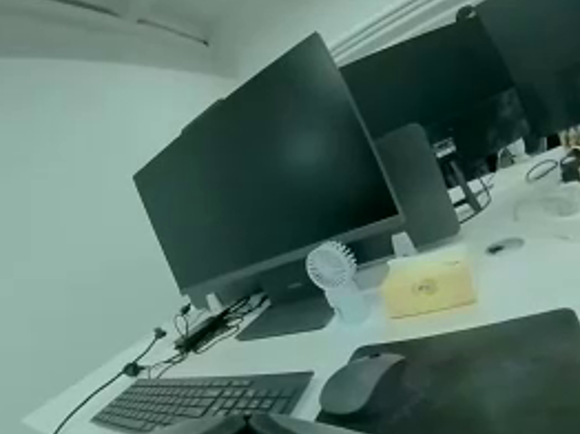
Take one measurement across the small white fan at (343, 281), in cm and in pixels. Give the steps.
Physical span ≈ 12.7 cm
Opposite edges: (317, 246), (366, 312)
Span in pixels = √((366 - 317)² + (312 - 246)²) = 82 px
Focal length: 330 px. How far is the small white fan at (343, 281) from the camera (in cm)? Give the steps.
Distance from the camera = focal length × physical span / span in pixels = 330 × 12.7 / 82 = 51.1 cm
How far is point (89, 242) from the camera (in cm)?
186.5
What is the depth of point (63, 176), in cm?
185.7
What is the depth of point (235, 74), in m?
3.592
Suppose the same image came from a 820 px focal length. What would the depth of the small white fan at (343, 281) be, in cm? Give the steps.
Distance from the camera = focal length × physical span / span in pixels = 820 × 12.7 / 82 = 127.0 cm
